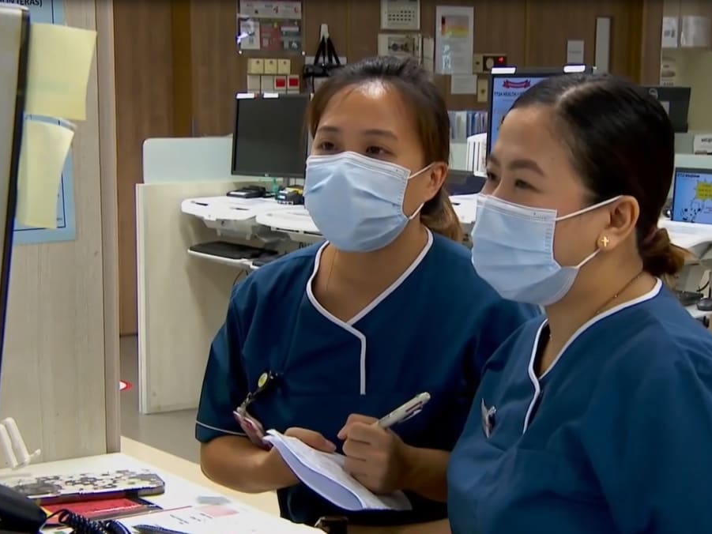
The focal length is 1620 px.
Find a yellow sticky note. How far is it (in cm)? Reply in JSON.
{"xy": [40, 171], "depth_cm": 117.5}
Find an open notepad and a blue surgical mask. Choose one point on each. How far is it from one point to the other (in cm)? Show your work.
Open notepad: at (332, 476), depth ~ 167.1 cm
Blue surgical mask: at (521, 251), depth ~ 163.3 cm
Gap in the image plane ~ 30.1 cm
Depth gap = 167.1 - 163.3 = 3.8 cm
Straight-line distance = sqrt(gap in the image plane**2 + depth gap**2) = sqrt(30.1**2 + 3.8**2) = 30.3 cm
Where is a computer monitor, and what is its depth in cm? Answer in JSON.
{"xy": [513, 90], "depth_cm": 359.3}
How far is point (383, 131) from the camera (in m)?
1.835
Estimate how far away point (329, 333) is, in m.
1.833
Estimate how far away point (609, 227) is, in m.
1.580
